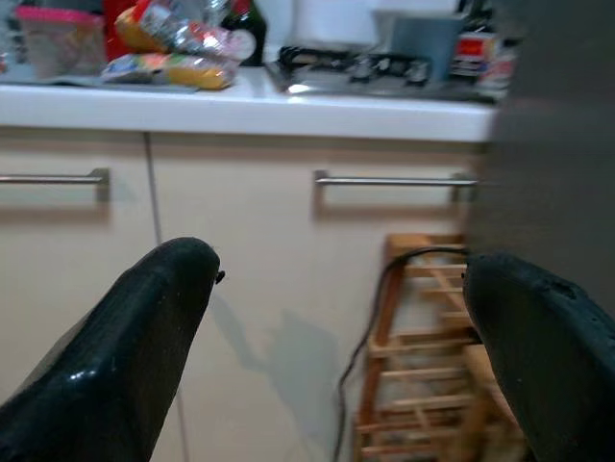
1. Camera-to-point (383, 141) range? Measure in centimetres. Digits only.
46.3
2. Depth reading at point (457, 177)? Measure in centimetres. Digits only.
49.9
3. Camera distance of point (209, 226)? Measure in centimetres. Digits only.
48.6
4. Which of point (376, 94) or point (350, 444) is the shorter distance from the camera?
point (376, 94)
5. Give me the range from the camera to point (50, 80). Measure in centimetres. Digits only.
42.7
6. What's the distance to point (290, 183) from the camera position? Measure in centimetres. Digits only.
47.3
